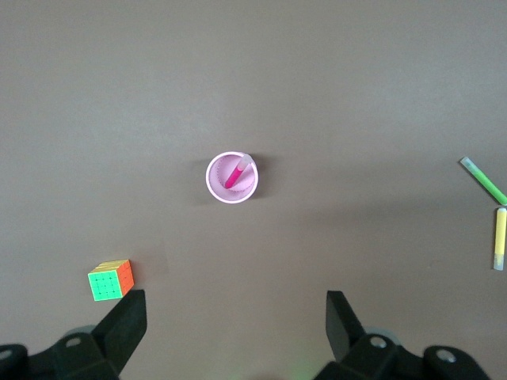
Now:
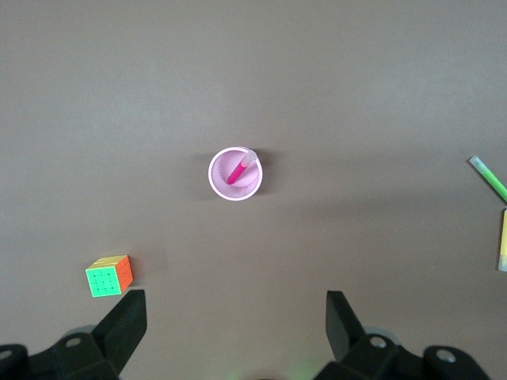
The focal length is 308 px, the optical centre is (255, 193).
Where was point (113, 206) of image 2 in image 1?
[115, 211]
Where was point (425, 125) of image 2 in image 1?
[416, 128]
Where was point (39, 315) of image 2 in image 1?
[42, 320]
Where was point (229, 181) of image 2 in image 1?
[226, 185]
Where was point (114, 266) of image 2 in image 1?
[115, 270]
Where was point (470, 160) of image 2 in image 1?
[461, 161]
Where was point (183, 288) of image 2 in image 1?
[183, 291]
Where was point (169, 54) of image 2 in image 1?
[167, 64]
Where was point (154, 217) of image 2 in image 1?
[155, 221]
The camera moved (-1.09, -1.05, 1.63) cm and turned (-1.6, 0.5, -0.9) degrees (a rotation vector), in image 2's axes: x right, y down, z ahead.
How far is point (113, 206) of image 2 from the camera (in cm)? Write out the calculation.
Match in image 1: (115, 211)
Lens distortion: small
With the camera's turn undone = (115, 211) rotated by (1.6, -0.5, 0.9) degrees = (112, 200)
Disparity in y = 200 − 206 = -6 px, too small to triangulate
Depth ≈ 62.8 cm
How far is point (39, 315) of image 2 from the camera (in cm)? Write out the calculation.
Match in image 1: (42, 320)
Lens distortion: small
With the camera's turn undone = (42, 320) rotated by (1.6, -0.5, 0.9) degrees = (38, 307)
Disparity in y = 307 − 315 = -8 px, too small to triangulate
Depth ≈ 68.0 cm
